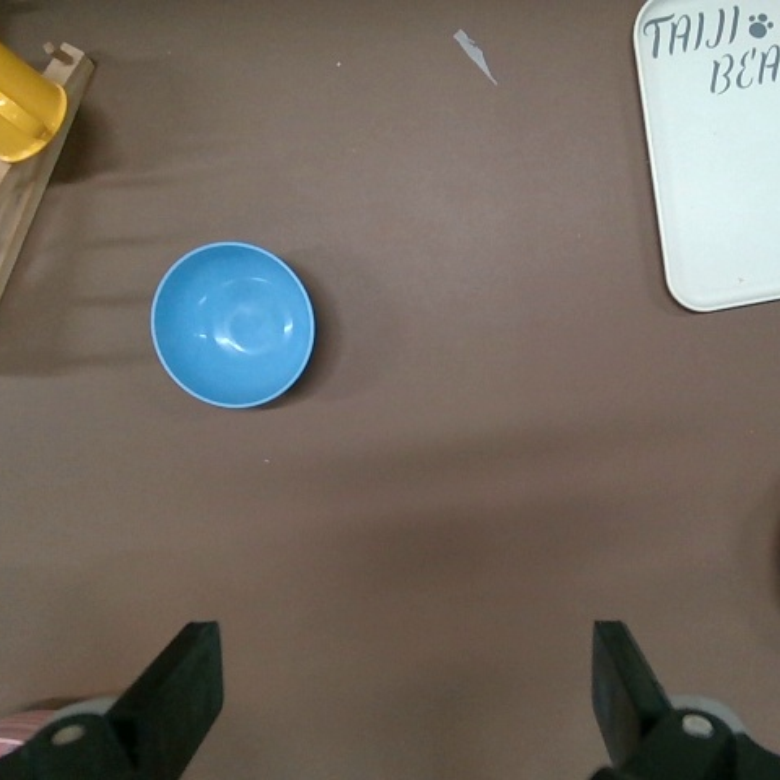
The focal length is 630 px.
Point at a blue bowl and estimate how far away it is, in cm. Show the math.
Location: (233, 312)
Endpoints: (233, 242), (233, 407)
Apparent span = 407 - 242 = 165 px
True span ≈ 13.6 cm
Depth = focal length · true span / apparent span = 630 · 13.6 / 165 = 51.9 cm
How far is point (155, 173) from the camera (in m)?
0.55
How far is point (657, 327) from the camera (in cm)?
55.0
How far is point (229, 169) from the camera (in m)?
0.55
